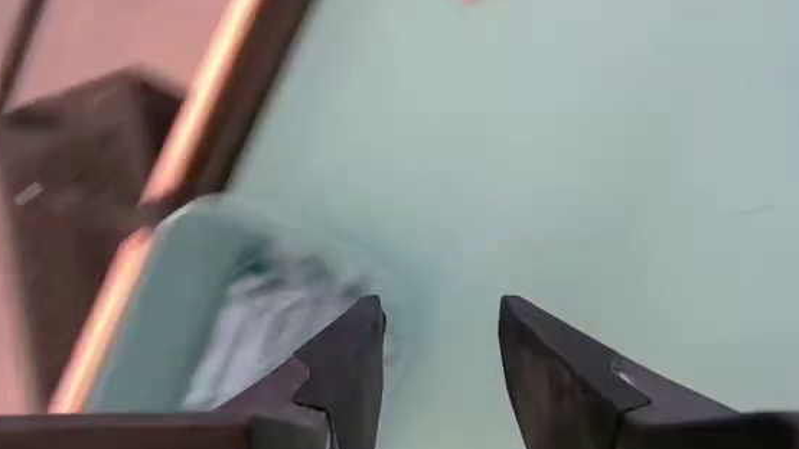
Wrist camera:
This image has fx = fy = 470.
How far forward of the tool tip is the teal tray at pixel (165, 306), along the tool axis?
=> approx. 7.3 centimeters
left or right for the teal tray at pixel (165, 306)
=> left
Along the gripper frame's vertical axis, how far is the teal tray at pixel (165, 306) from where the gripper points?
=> 3.6 centimeters down
